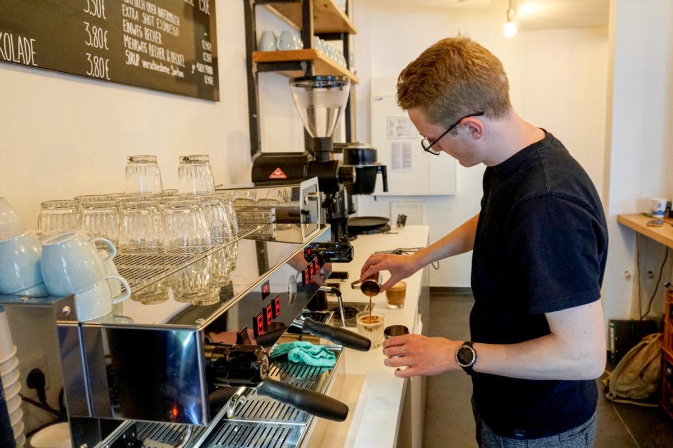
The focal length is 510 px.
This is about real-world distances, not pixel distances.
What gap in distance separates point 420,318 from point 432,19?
3.47m

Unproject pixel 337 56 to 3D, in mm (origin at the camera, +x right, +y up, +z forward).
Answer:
(5, 926, 2826)

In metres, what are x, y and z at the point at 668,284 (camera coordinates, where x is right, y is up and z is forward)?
(1.93, -0.35, 2.99)

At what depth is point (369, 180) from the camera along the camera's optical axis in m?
2.36

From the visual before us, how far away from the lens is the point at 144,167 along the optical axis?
1243mm

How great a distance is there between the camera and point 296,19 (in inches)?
112

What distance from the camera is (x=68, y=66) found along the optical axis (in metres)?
1.13

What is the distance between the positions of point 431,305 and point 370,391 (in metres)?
3.63

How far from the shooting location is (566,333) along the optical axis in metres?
1.01

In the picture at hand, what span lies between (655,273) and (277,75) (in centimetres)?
269

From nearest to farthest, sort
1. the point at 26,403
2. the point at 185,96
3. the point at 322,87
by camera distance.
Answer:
the point at 26,403 < the point at 185,96 < the point at 322,87

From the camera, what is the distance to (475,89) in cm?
110

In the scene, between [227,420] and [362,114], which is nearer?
[227,420]

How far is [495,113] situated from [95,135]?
949mm

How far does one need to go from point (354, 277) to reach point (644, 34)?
8.10 feet

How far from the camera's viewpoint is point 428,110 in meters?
1.17

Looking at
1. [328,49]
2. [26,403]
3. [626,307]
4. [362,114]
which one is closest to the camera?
[26,403]

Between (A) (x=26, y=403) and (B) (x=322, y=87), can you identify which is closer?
(A) (x=26, y=403)

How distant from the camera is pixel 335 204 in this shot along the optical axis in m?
2.17

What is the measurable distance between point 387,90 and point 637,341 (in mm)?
2928

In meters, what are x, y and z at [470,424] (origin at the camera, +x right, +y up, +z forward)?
(0.75, -1.12, 2.86)

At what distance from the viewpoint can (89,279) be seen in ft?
2.18

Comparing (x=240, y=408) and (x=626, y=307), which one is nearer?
(x=240, y=408)
